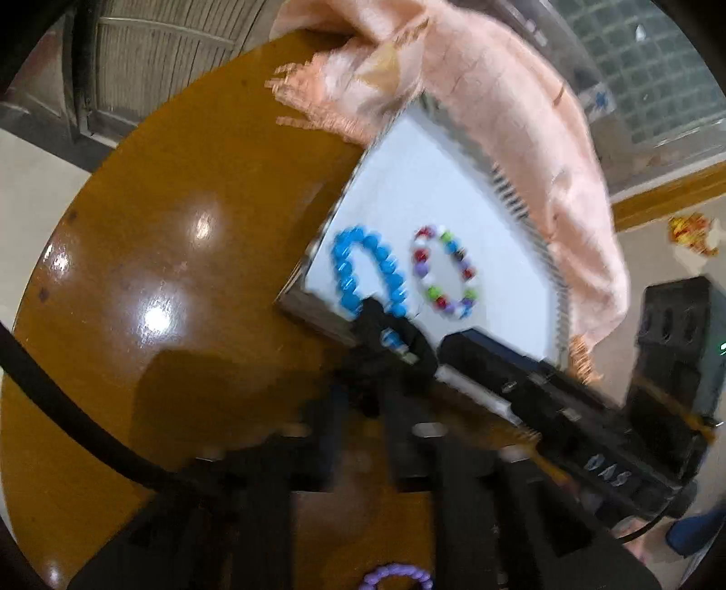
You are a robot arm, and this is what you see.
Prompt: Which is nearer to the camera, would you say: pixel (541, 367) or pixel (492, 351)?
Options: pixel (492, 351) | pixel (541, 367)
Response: pixel (492, 351)

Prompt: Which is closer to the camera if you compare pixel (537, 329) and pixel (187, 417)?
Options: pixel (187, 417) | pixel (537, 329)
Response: pixel (187, 417)

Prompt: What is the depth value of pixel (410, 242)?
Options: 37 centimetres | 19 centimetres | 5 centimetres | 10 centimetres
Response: 19 centimetres

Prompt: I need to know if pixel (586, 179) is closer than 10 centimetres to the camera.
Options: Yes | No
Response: No

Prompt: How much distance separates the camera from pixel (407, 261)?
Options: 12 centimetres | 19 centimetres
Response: 19 centimetres

